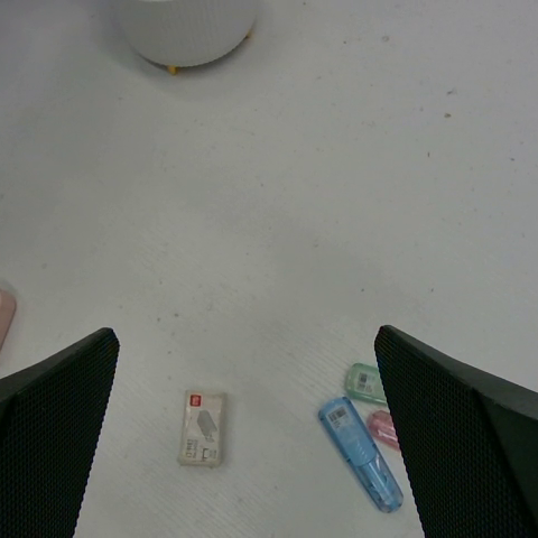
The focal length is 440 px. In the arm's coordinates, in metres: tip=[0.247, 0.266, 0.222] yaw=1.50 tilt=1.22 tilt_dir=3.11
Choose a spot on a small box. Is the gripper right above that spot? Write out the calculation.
Small box: at (204, 408)
Spot straight below the gripper: (277, 387)
Offset right in the image ≈ -0.055 m
Offset up in the image ≈ -0.016 m
Image right, in the arm's axes = (cos(yaw), sin(yaw)) = (cos(1.50), sin(1.50)) = (0.071, 0.997)
Image up, in the arm's axes = (-sin(yaw), cos(yaw)) = (-0.997, 0.071)
Move = offset right × image right + offset up × image up = -0.055 × (0.071, 0.997) + (-0.016) × (-0.997, 0.071) = (0.012, -0.056) m
Goal = tip + move = (0.247, 0.266) + (0.012, -0.056) = (0.259, 0.210) m
Distance to move = √(0.012² + (-0.056)²) = 0.057 m
Lined up (within 0.02 m)? 0.057 ≥ 0.02, so no
